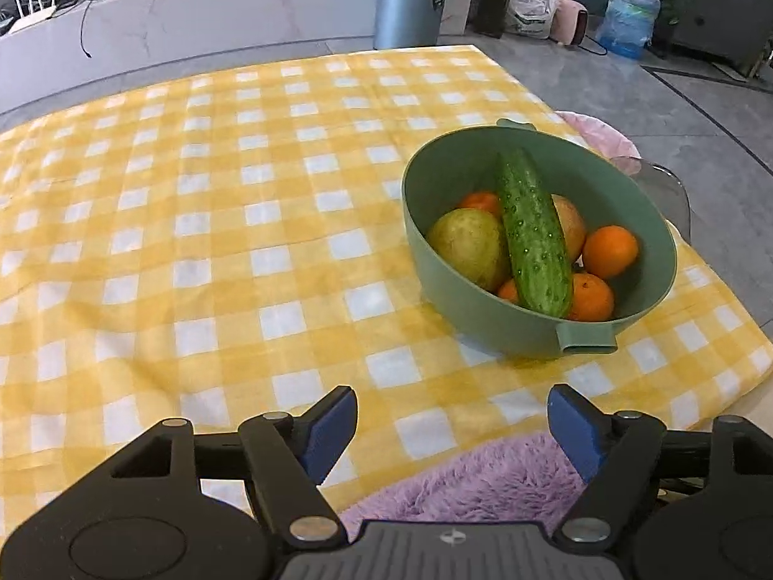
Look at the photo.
Operator: Which direction of camera yaw, right or left, would bring the green cucumber closer to the middle of the image?
Robot: Right.
Operator: If the robot shifts sideways to the camera's left, does it go away from or toward the green cucumber?
Robot: Away from.
